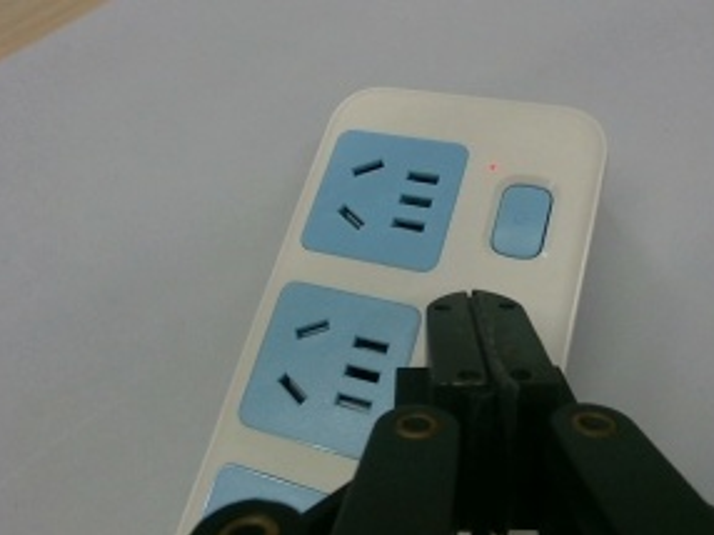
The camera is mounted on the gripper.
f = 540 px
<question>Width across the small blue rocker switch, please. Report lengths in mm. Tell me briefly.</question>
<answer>Measured across, the small blue rocker switch comes to 11 millimetres.</answer>
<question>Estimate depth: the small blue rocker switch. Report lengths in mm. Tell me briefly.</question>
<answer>The camera sees the small blue rocker switch at a depth of 121 millimetres.</answer>
